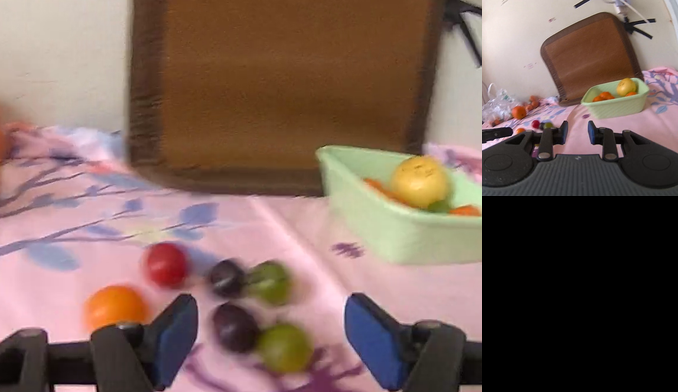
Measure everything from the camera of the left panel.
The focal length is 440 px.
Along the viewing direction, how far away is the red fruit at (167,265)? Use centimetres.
25.7 centimetres
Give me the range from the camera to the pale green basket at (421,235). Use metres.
0.324 metres
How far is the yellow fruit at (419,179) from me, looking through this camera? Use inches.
16.9 inches
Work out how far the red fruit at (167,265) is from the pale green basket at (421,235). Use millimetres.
196 millimetres
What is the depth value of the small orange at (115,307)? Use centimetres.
20.7 centimetres
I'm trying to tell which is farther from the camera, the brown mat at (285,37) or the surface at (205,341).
The brown mat at (285,37)
